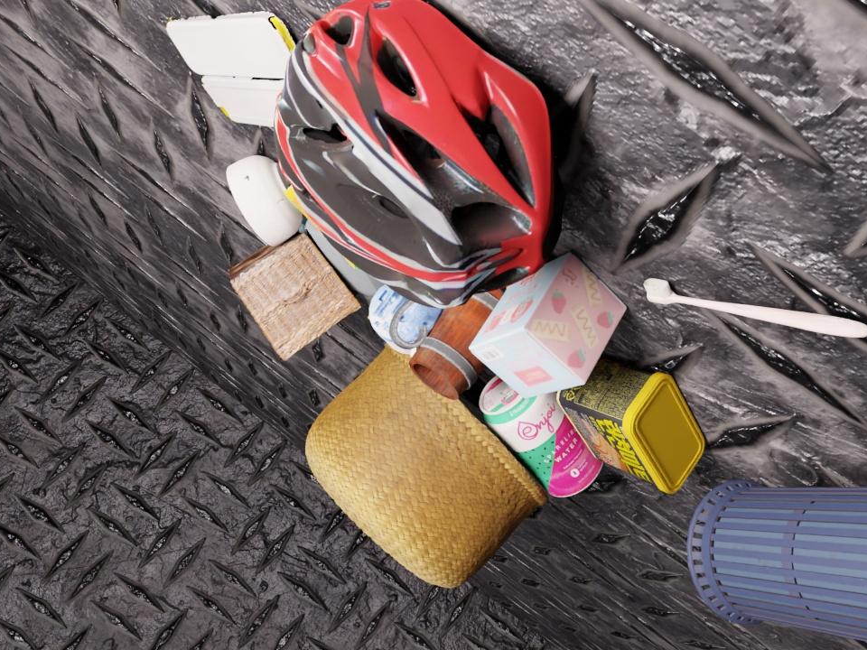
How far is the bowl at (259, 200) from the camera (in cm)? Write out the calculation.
Edges: (243, 157), (284, 242)
Real span ≈ 10.9 cm
Span in the image = √((284 - 243)² + (242 - 157)²) = 94 px
Focal length ≈ 830 px
Distance = focal length × real span / span in the image = 830 × 10.9 / 94 = 96.2 cm
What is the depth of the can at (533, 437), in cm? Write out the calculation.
Edges: (493, 377), (589, 485)
Real span ≈ 17.6 cm
Span in the image = √((589 - 493)² + (485 - 377)²) = 144 px
Distance = focal length × real span / span in the image = 830 × 17.6 / 144 = 101.4 cm
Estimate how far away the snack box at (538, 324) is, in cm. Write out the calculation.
Edges: (596, 276), (506, 383)
Real span ≈ 12.6 cm
Span in the image = √((596 - 506)² + (383 - 276)²) = 140 px
Distance = focal length × real span / span in the image = 830 × 12.6 / 140 = 74.7 cm
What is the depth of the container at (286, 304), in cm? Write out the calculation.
Edges: (263, 247), (321, 335)
Real span ≈ 13.4 cm
Span in the image = √((321 - 263)² + (335 - 247)²) = 105 px
Distance = focal length × real span / span in the image = 830 × 13.4 / 105 = 105.9 cm
